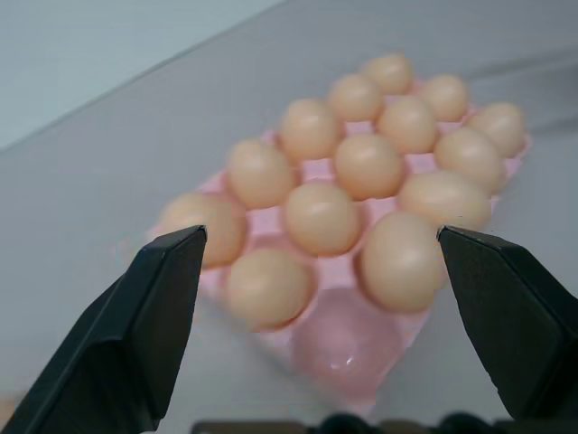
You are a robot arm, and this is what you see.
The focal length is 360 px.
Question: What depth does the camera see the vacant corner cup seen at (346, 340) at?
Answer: Somewhere near 15.7cm.

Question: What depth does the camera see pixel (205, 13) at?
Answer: Somewhere near 36.2cm.

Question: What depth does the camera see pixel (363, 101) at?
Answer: Somewhere near 22.5cm.

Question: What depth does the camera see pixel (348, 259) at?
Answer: Somewhere near 17.2cm.

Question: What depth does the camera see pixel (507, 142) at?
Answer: Somewhere near 22.2cm.

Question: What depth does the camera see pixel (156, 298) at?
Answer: Somewhere near 6.8cm.

